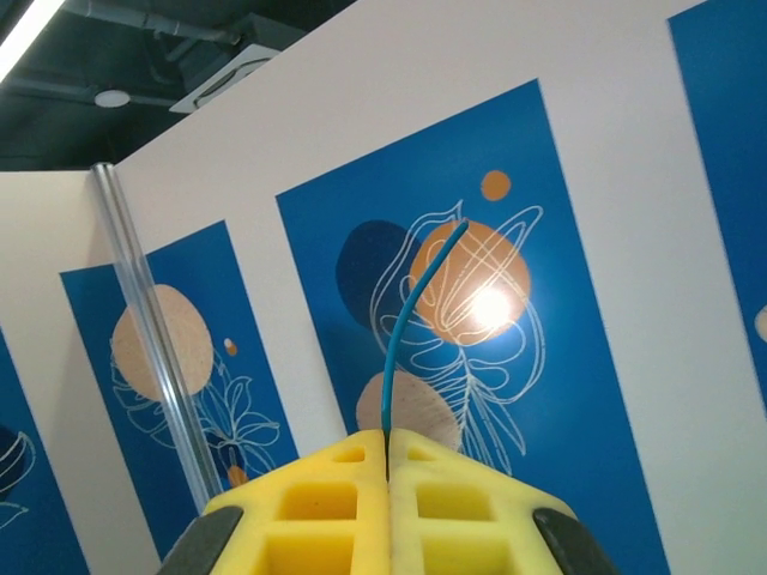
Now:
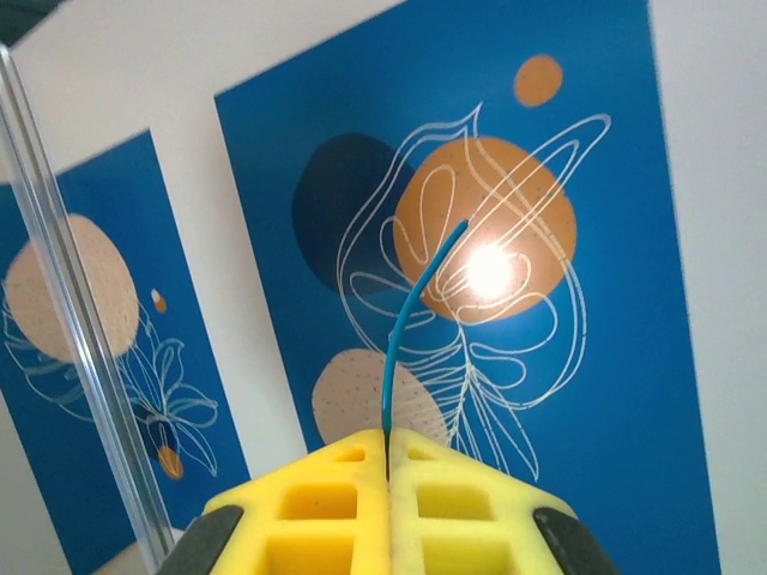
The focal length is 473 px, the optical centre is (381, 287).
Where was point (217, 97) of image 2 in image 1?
[278, 196]
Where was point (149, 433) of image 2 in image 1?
[219, 455]
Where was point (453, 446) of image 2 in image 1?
[463, 437]
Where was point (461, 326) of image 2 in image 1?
[461, 347]
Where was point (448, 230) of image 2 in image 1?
[447, 282]
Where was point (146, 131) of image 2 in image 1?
[222, 221]
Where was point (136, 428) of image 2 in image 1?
[208, 452]
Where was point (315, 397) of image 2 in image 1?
[358, 410]
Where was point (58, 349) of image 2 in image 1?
[148, 390]
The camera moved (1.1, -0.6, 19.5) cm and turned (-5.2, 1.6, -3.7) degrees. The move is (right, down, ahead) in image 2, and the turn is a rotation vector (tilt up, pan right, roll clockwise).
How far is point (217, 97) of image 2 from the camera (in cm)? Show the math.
In image 1: (278, 196)
Lens distortion: small
Without the rotation = (278, 196) rotated by (5.2, -1.6, 3.7) degrees = (269, 143)
Parallax in x = 269 - 217 = 52 px
Pixels from centre = 269 - 381 = -112 px
Depth = (focal length * move right - pixels from centre * move ahead) / parallax = (473 * 1.1 - (-112) * 19.5) / 52 = (520.3 - (-2184)) / 52 = 2704.3 / 52 = 52.0 cm
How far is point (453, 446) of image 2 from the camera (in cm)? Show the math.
In image 1: (463, 437)
Lens distortion: small
Without the rotation = (463, 437) rotated by (5.2, -1.6, 3.7) degrees = (439, 395)
Parallax in y = 395 - 446 = -51 px
Pixels from centre = 395 - 287 = 108 px
Depth = (focal length * move down - pixels from centre * move ahead) / parallax = (473 * (-0.6) - 108 * 19.5) / (-51) = (-283.8 - 2106) / (-51) = -2389.8 / (-51) = 46.9 cm
